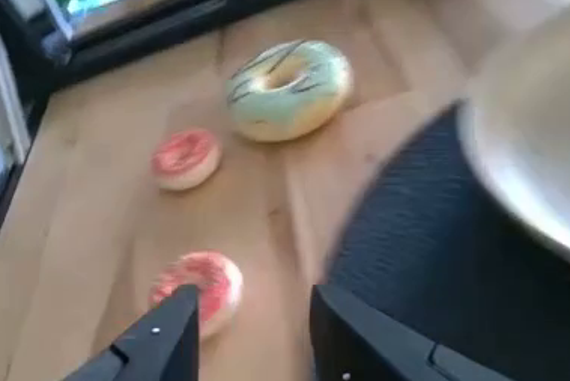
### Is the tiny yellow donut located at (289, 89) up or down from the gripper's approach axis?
up

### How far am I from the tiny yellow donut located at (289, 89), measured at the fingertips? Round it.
~9 in

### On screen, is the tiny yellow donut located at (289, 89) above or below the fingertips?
above

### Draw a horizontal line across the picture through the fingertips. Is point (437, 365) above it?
no

